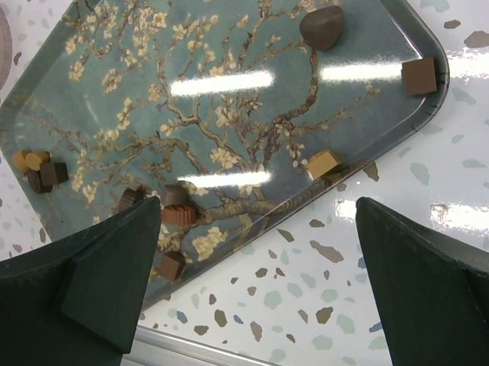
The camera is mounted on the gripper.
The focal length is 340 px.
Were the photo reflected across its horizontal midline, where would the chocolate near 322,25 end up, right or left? right
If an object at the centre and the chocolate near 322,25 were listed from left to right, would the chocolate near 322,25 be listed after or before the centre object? after
